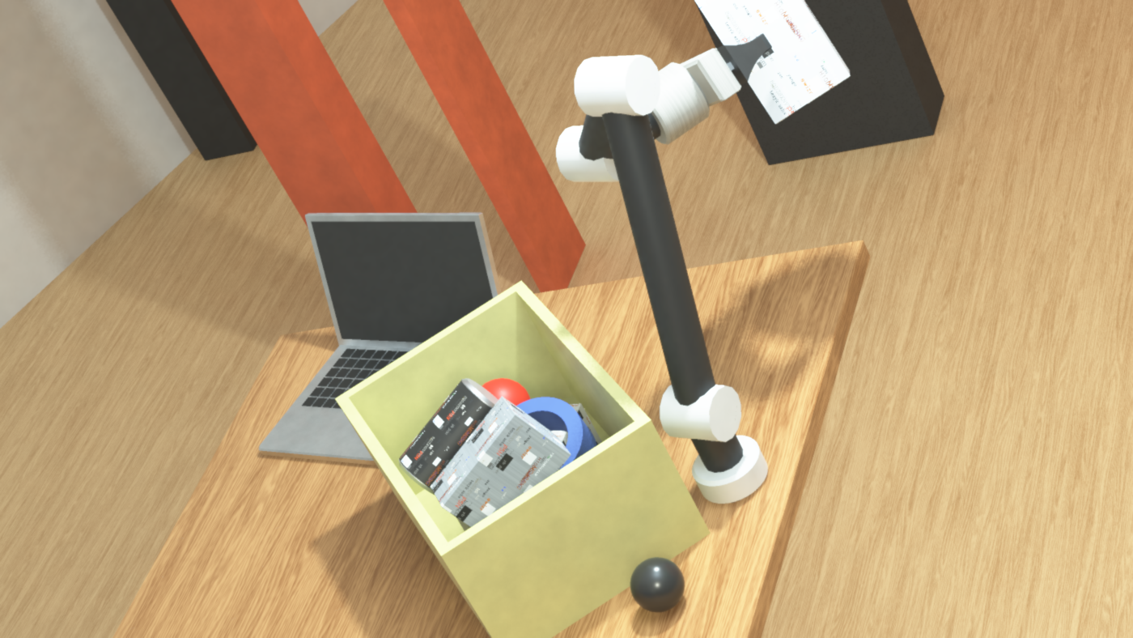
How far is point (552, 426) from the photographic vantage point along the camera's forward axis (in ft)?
8.38

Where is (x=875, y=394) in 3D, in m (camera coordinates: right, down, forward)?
(0.539, 0.132, 3.962)

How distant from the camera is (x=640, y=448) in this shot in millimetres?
2385

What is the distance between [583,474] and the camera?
7.775 feet

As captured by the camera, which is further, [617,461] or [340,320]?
[340,320]

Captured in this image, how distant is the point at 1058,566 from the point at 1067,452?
0.25 metres

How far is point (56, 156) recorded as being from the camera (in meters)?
5.61

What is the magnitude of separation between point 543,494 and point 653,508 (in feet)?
0.44

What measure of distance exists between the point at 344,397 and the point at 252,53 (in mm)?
1553

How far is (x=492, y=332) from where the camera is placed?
2.69 metres

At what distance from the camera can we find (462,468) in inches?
95.30

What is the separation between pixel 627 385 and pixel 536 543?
403mm

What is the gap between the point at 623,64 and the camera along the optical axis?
7.530ft

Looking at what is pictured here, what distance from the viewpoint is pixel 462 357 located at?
8.823 feet

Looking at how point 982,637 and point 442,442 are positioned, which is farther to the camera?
point 982,637

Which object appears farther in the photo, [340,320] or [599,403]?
[340,320]

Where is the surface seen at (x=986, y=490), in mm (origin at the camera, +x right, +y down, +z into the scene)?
(677, 276, 3656)
